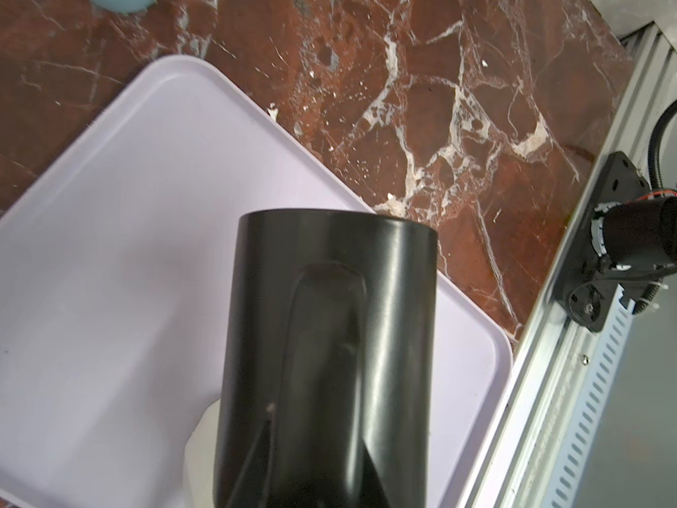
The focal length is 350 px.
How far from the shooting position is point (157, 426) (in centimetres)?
22.6

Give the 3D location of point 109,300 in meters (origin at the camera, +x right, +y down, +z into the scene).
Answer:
(-0.150, 0.028, 0.219)

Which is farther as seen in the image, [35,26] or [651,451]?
[651,451]

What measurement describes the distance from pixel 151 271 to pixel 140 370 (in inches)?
2.40

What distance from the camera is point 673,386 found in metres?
0.46

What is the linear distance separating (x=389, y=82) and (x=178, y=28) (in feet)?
0.60

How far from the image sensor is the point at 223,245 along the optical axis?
251 mm

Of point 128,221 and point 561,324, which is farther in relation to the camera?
point 561,324

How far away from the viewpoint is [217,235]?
25.0 centimetres

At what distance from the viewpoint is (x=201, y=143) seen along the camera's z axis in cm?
24.8

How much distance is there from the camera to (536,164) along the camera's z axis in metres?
0.40

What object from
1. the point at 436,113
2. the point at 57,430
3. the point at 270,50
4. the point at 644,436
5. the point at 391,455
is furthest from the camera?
the point at 644,436

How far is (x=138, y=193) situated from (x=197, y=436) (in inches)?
6.21

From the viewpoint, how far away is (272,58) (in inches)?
10.98

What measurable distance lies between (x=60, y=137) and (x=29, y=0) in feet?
0.29

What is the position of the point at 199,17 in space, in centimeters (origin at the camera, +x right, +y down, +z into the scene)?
(-10.8, -17.1, 25.7)

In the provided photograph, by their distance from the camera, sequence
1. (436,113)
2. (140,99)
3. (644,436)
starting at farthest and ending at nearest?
(644,436), (436,113), (140,99)

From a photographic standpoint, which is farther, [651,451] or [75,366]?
[651,451]

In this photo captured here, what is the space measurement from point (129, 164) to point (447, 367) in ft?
0.98

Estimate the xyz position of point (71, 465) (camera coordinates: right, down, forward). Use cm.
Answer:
(-16.3, 12.0, 20.5)

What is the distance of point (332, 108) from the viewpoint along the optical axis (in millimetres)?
299

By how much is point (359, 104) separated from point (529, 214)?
0.705 feet

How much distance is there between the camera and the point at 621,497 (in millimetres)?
403
